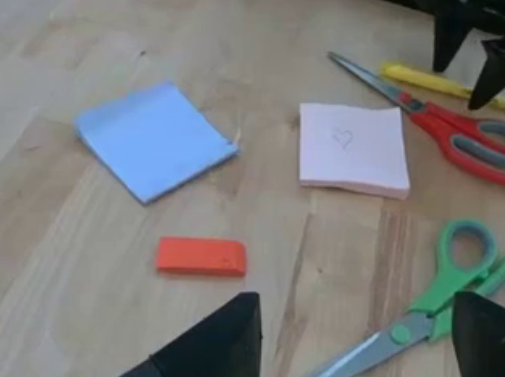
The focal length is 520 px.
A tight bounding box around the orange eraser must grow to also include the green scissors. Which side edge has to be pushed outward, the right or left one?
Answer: Right
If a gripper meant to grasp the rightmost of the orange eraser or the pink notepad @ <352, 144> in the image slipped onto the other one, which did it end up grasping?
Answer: The orange eraser
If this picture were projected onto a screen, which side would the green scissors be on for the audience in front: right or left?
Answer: Right
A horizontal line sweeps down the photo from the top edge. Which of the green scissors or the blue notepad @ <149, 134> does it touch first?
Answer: The blue notepad
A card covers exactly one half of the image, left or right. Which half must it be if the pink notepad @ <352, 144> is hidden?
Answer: Right
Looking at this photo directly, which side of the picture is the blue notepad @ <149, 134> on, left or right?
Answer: Left
